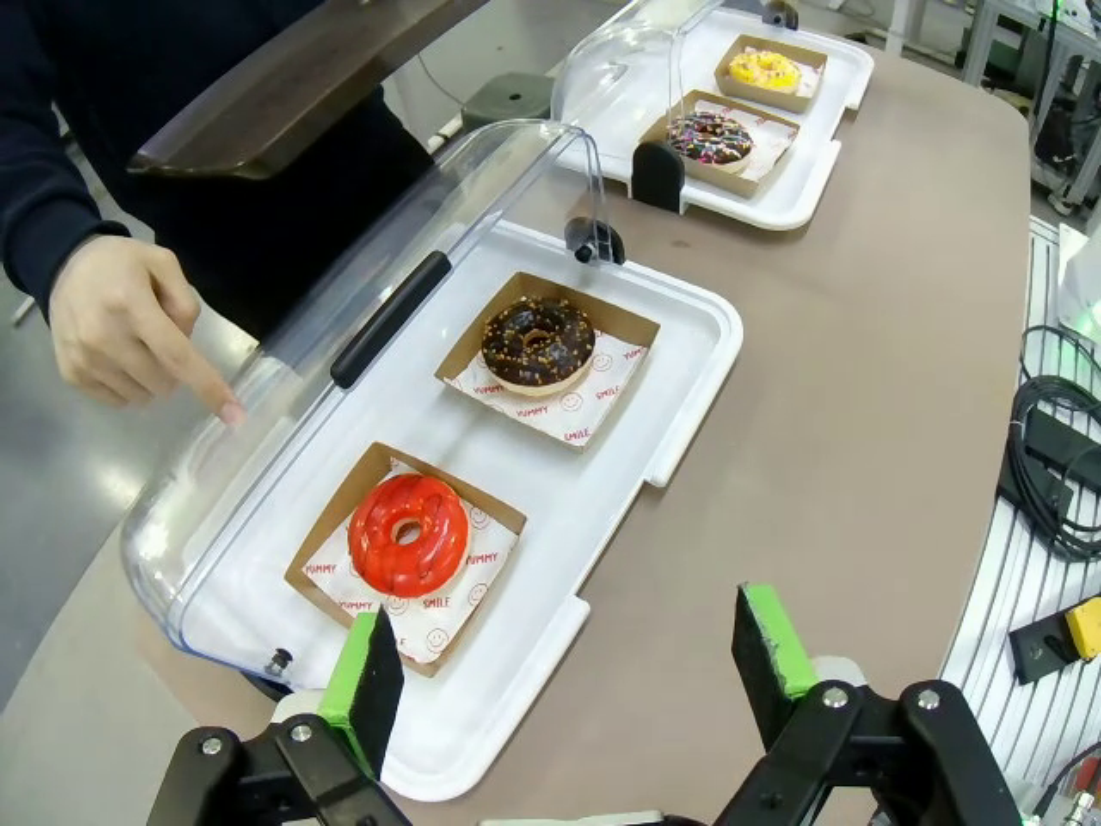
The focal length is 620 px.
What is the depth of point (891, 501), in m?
0.431
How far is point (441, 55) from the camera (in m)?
2.586
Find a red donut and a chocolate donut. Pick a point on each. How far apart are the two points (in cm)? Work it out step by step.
Red donut: at (410, 568), depth ≈ 41.2 cm
Chocolate donut: at (541, 339), depth ≈ 50.0 cm
Gap across the image ≈ 18.9 cm
Depth gap = 50.0 - 41.2 = 8.8 cm
Straight-line distance = √(gap across the image² + depth gap²) = √(18.9² + 8.8²) = 20.8 cm
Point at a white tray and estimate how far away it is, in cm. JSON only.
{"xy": [460, 713], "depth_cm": 39.1}
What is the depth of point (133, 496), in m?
1.618
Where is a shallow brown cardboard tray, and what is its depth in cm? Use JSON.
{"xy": [793, 102], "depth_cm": 64.7}
